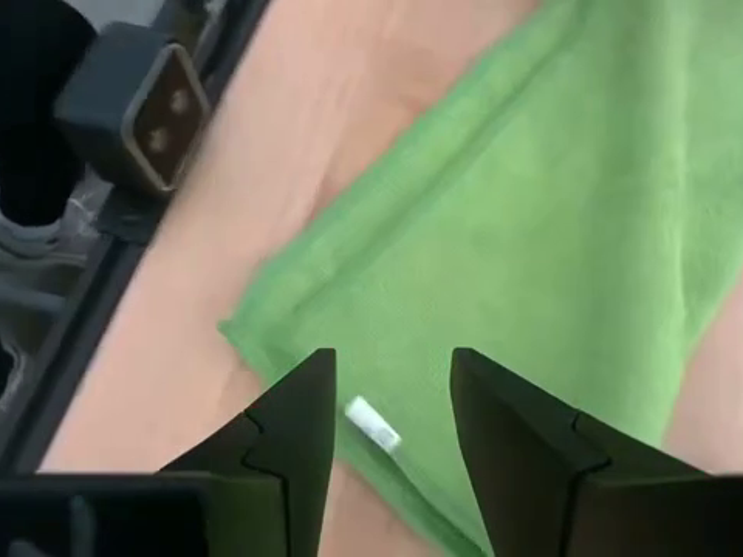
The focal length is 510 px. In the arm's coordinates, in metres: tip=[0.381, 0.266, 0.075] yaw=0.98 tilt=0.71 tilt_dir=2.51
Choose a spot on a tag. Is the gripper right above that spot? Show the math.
Tag: at (366, 418)
Going straight down, the gripper lands at: (373, 406)
Error right in the picture: about -0.003 m
Error up in the picture: about -0.004 m
Picture right, in the arm's axes = (cos(yaw), sin(yaw)) = (cos(0.98), sin(0.98)) = (0.557, 0.830)
Picture up, in the arm's axes = (-sin(yaw), cos(yaw)) = (-0.830, 0.557)
Move = error right * picture right + error up * picture up = -0.003 * (0.557, 0.830) + (-0.004) * (-0.830, 0.557) = (0.002, -0.005) m
Target = tip + move = (0.381, 0.266) + (0.002, -0.005) = (0.383, 0.261) m
Distance to move = sqrt(0.002^2 + (-0.005)^2) = 0.005 m
Lined up (within 0.02 m)? 0.005 < 0.02, so yes
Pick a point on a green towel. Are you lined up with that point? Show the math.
Green towel: at (540, 237)
Going straight down, the gripper lands at: (373, 406)
Error right in the picture: about 0.072 m
Error up in the picture: about 0.071 m
Picture right, in the arm's axes = (cos(yaw), sin(yaw)) = (cos(0.98), sin(0.98)) = (0.557, 0.830)
Picture up, in the arm's axes = (-sin(yaw), cos(yaw)) = (-0.830, 0.557)
Move = error right * picture right + error up * picture up = 0.072 * (0.557, 0.830) + 0.071 * (-0.830, 0.557) = (-0.019, 0.099) m
Target = tip + move = (0.381, 0.266) + (-0.019, 0.099) = (0.362, 0.365) m
Distance to move = sqrt((-0.019)^2 + 0.099^2) = 0.101 m
Lined up (within 0.02 m)? 0.101 >= 0.02, so no
